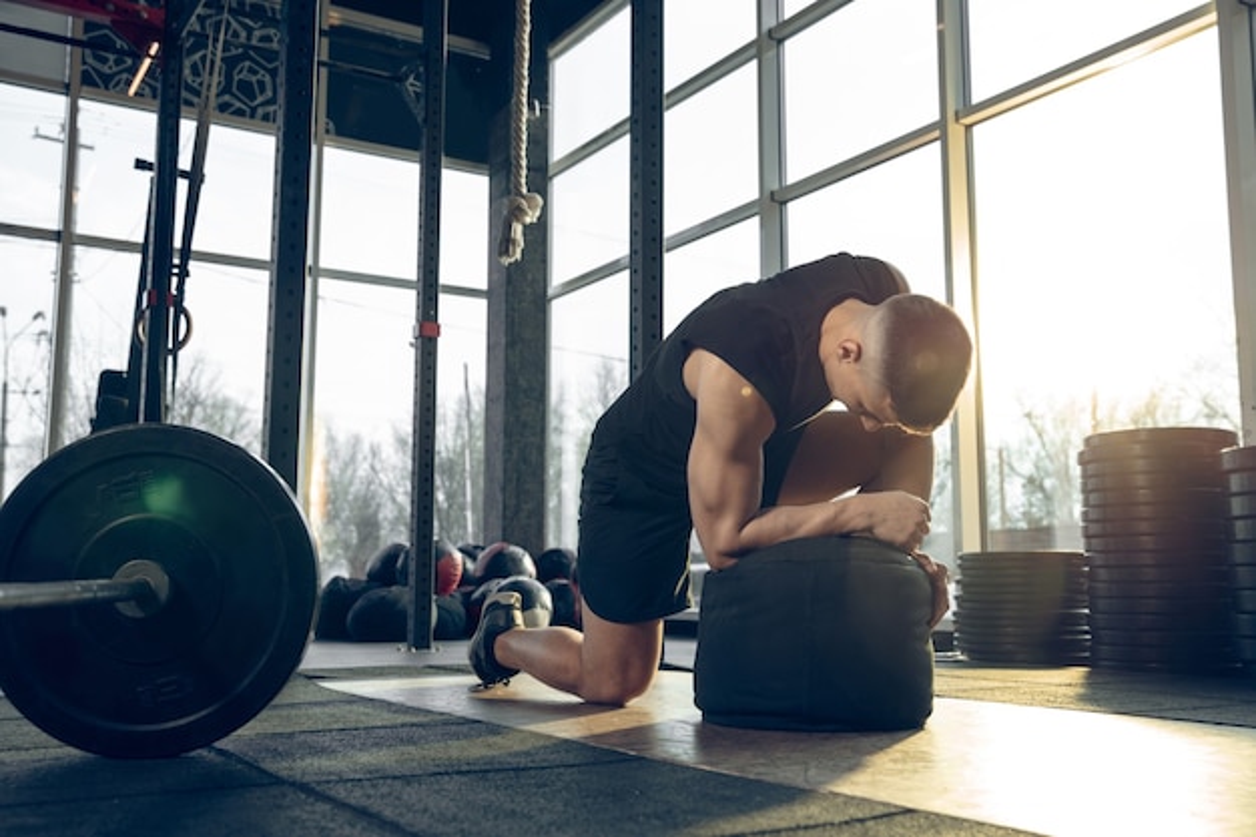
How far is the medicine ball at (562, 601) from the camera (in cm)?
527.3
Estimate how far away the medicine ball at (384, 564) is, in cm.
566.0
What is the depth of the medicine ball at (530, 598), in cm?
422.3
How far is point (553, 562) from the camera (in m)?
6.156
